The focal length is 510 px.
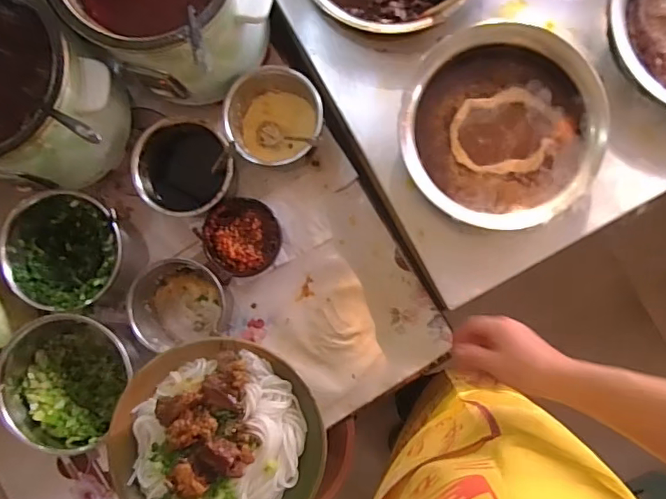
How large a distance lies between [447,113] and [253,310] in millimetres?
396

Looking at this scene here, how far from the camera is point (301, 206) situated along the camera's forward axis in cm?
78.8

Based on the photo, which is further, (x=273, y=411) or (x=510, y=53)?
(x=510, y=53)

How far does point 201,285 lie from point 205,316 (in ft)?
0.158

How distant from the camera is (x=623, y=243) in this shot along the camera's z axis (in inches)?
53.43

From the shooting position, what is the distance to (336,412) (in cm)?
73.5

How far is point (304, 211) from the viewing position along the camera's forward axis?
786 mm

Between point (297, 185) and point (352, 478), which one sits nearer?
point (297, 185)

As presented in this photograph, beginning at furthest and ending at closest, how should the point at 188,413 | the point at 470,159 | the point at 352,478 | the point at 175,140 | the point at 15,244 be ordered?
the point at 352,478 → the point at 175,140 → the point at 15,244 → the point at 470,159 → the point at 188,413

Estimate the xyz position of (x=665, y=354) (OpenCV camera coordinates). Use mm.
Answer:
(947, 296, 1344)

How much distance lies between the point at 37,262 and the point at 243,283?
290 millimetres

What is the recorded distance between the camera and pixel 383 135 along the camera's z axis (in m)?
0.720

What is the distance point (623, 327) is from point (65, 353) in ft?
4.462

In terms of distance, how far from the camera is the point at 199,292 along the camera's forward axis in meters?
0.789

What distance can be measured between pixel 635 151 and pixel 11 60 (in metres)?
0.816

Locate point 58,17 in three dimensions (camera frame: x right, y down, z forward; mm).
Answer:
(-317, -266, 673)

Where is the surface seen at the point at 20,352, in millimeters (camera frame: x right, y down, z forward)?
(-432, 147, 747)

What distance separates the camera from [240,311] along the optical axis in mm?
783

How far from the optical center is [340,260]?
0.769 meters

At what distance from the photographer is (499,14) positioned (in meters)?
0.755

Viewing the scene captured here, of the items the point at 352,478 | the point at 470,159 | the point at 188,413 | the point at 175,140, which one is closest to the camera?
the point at 188,413

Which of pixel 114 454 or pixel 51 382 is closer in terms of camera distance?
pixel 114 454

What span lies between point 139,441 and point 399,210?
0.422 metres
